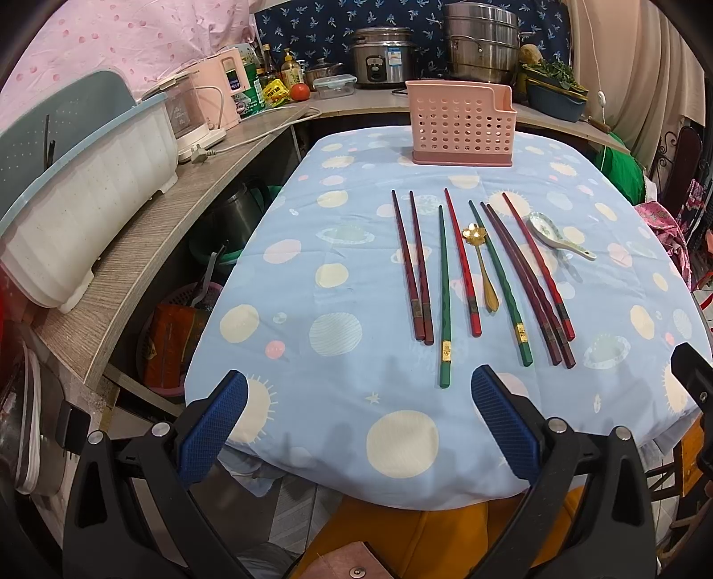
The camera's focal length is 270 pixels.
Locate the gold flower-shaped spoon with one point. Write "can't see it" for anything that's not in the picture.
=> (481, 267)
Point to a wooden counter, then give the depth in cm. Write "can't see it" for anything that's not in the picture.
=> (147, 250), 27.1 cm
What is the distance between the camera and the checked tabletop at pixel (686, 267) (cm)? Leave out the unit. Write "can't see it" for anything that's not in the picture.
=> can't see it
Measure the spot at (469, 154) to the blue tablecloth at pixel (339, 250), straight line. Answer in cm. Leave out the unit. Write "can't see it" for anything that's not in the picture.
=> 29.4
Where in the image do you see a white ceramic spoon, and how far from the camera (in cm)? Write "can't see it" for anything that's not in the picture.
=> (556, 236), 27.1 cm
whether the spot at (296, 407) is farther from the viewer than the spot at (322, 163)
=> nope
